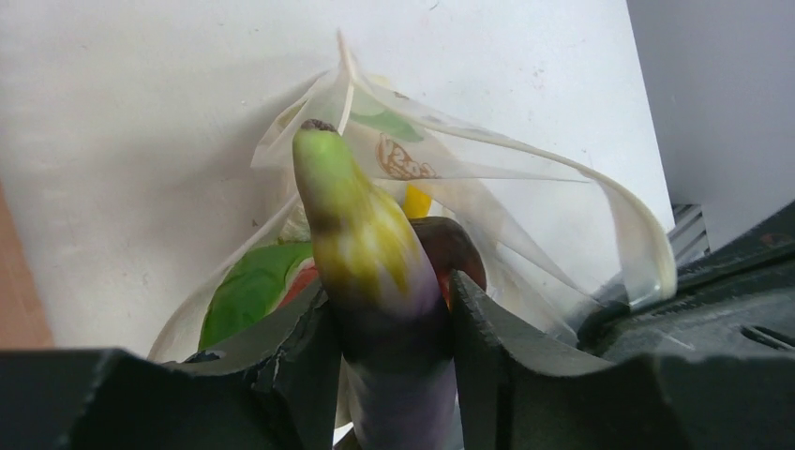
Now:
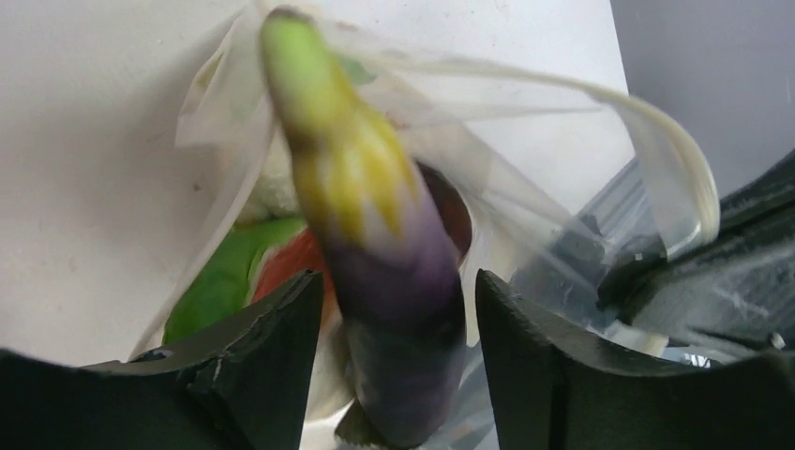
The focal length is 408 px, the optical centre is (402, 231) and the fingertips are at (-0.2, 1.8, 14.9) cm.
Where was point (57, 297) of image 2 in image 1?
[128, 306]
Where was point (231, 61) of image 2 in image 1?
[310, 108]
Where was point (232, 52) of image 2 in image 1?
[313, 101]
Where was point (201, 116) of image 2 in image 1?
[274, 149]
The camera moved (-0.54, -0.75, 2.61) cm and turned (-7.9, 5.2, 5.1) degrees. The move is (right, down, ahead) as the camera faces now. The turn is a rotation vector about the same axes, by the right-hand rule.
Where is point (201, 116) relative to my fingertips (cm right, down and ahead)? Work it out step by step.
Same point in image 1: (274, 149)
Lens distortion: too large to triangulate
Depth by eye ≈ 24.9 cm
Right of the camera ≈ -12.4 cm
Down from the camera ≈ -7.1 cm
Offset = (right, down, depth) − fingertips = (-12.4, -7.1, 24.9) − (-0.2, 1.8, 14.9) = (-12.2, -8.9, 10.0) cm
Is that point where the fingertips would close? no
